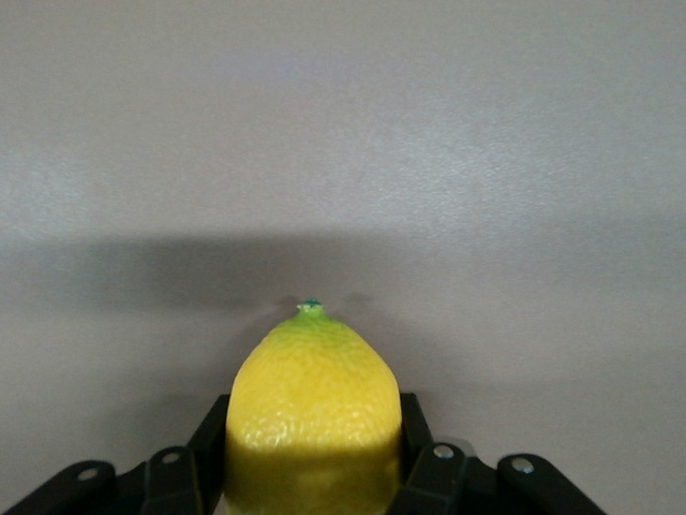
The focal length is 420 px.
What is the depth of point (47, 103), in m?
0.156
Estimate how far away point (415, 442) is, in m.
0.122
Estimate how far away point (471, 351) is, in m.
0.165
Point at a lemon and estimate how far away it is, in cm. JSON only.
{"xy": [313, 417], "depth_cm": 11.5}
